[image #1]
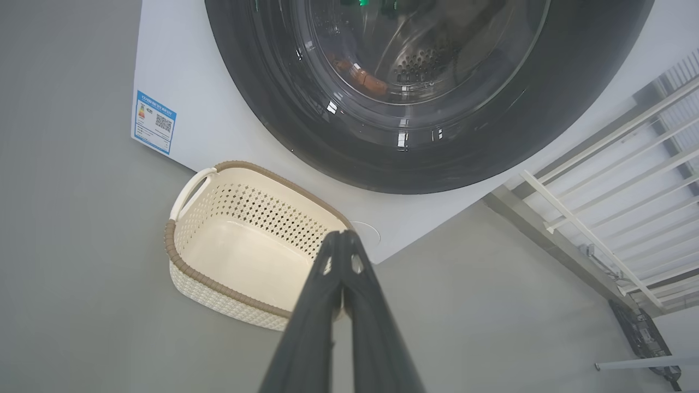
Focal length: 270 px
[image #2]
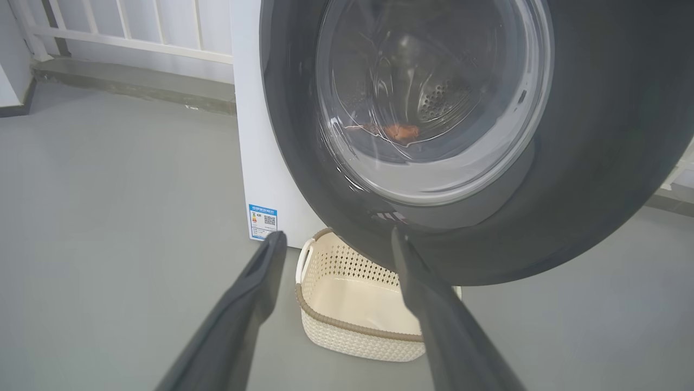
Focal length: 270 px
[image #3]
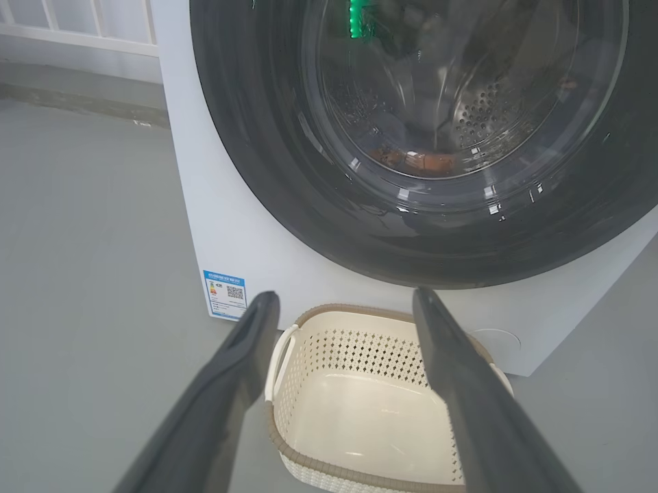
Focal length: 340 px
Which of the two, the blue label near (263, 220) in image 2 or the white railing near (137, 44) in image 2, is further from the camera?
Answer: white railing
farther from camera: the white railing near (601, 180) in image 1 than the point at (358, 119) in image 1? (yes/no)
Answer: Yes.
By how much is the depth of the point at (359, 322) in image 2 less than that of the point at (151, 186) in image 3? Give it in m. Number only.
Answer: 0.337
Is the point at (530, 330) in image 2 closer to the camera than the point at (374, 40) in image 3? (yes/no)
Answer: No.
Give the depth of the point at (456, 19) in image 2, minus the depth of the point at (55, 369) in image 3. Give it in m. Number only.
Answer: -0.133
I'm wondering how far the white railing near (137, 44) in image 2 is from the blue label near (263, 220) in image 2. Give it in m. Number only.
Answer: 1.172
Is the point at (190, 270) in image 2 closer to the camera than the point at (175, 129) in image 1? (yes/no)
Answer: No.
